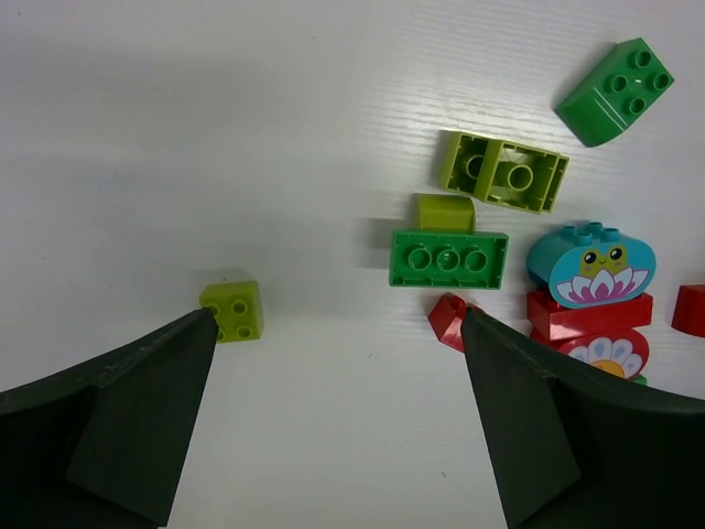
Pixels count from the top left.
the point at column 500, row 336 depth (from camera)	0.114 m
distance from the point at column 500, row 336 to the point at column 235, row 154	0.186 m
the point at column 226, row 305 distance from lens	0.252 m
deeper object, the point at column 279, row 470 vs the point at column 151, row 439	the point at column 279, row 470
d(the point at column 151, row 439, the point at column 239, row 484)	0.247 m
